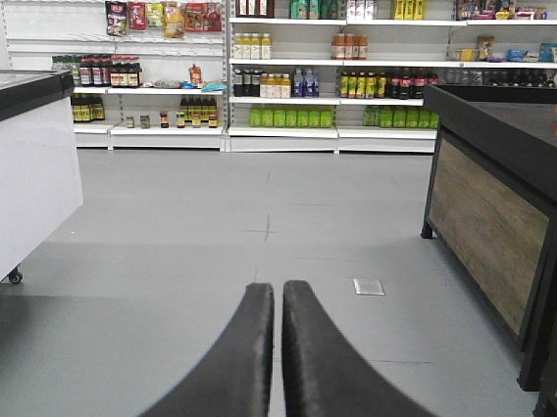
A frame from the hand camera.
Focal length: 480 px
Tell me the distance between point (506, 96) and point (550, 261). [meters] It comes to 1.131 meters.
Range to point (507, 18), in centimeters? 365.6 centimeters.
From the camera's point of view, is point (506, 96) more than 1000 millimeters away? yes
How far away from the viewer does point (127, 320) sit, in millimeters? Estimated at 1738 millimeters.
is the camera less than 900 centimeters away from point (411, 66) yes
